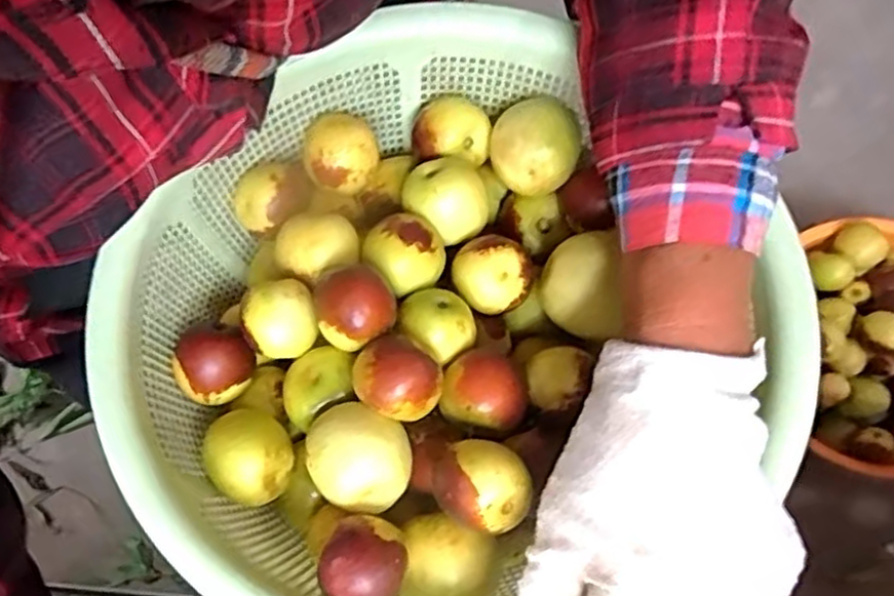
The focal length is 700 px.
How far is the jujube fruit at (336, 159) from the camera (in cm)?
37.2
